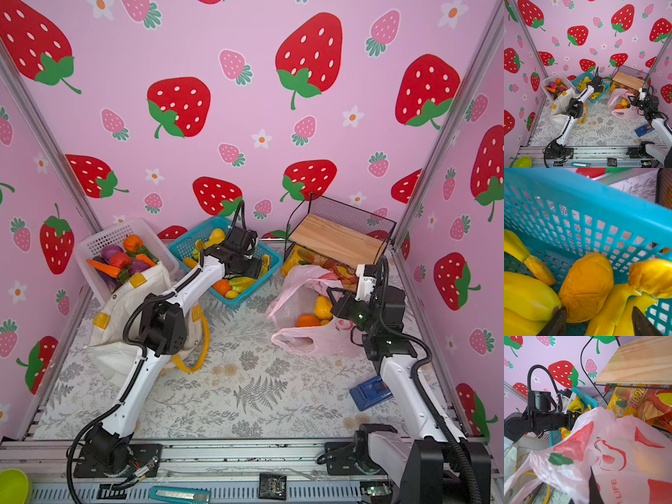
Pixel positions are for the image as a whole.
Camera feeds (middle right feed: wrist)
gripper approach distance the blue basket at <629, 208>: 0.005 metres
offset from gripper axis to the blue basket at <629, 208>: 0.020 metres to the right, then 0.086 metres up
